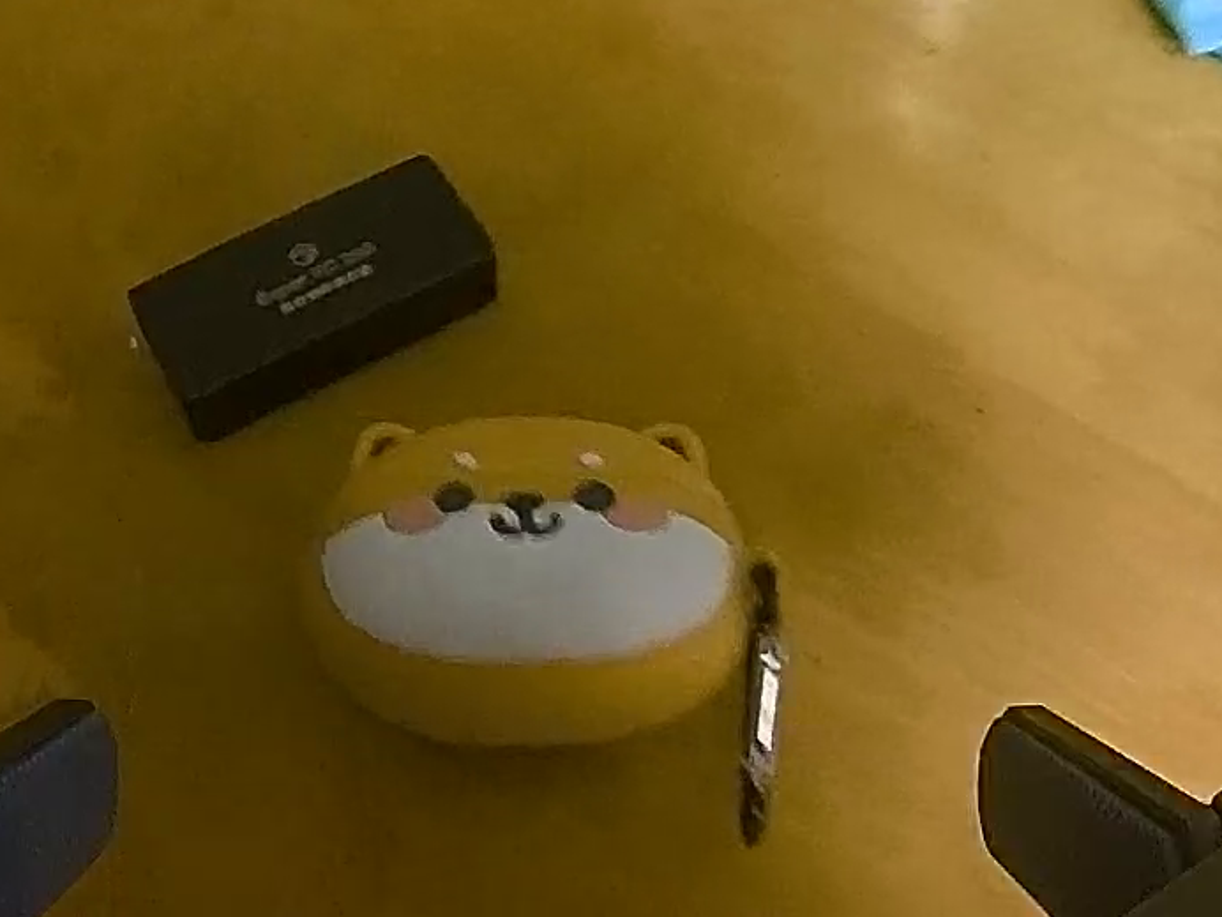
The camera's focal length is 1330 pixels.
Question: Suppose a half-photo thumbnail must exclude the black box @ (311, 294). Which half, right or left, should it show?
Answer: Right.

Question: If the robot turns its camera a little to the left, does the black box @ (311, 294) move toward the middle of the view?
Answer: Yes.

